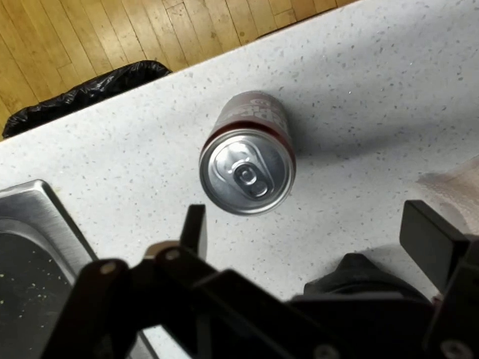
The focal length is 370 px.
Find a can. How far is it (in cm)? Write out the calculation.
Location: (246, 158)
Opposite edges: (199, 161), (292, 146)
Span in pixels = sqrt((292 - 199)**2 + (161 - 146)**2) = 94 px
Actual span ~ 5.2 cm
Distance from the camera = focal length * actual span / span in pixels = 370 * 5.2 / 94 = 20.5 cm
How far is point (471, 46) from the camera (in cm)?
26.2
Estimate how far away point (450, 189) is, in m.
0.302
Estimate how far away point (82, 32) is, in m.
1.122
